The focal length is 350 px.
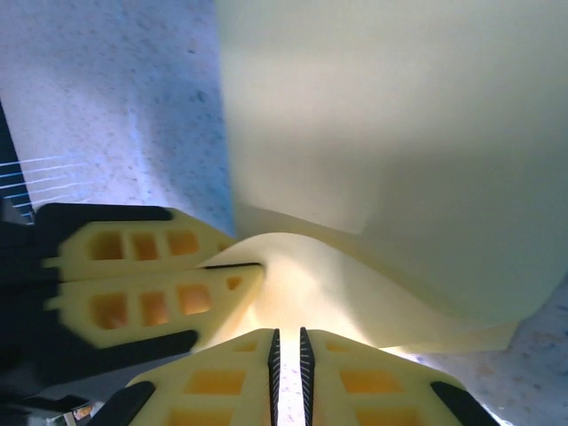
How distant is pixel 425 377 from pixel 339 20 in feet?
0.260

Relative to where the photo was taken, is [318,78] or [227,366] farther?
[318,78]

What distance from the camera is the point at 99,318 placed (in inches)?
3.65

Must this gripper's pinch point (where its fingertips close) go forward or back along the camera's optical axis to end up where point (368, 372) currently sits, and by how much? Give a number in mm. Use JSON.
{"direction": "back", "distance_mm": 24}

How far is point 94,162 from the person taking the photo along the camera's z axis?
0.826ft

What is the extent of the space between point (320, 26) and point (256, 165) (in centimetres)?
4.8

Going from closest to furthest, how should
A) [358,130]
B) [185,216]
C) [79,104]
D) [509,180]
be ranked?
1. [509,180]
2. [358,130]
3. [185,216]
4. [79,104]

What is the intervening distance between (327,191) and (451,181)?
3.5 centimetres

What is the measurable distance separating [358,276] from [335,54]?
0.059 metres

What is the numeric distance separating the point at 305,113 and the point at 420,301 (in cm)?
5.8

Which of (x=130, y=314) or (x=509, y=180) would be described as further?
(x=130, y=314)

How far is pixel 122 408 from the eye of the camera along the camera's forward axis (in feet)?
0.180

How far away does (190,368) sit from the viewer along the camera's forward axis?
6.9cm

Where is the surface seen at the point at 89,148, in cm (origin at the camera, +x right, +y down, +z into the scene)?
(-14.4, -5.0, 25.3)

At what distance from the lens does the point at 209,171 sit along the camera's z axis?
14.2 cm

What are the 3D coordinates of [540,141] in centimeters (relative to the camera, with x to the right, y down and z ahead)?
(4.5, -1.3, 6.1)

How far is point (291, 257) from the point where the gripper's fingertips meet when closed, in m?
0.030

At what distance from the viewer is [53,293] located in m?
0.089

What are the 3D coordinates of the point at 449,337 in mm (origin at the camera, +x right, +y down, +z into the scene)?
(40, 29, 84)

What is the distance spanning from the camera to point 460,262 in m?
0.077

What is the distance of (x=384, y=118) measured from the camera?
0.264 feet

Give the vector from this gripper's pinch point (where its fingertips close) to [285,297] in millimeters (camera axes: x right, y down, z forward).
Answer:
(-1, -6, 31)

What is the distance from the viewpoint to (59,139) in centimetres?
31.2

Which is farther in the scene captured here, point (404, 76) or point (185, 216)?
point (185, 216)

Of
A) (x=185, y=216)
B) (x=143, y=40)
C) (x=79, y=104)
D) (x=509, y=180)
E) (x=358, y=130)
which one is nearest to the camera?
(x=509, y=180)

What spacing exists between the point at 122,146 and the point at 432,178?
184 millimetres

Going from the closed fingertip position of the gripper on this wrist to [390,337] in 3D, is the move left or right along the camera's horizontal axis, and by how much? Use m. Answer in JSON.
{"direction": "right", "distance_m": 0.028}
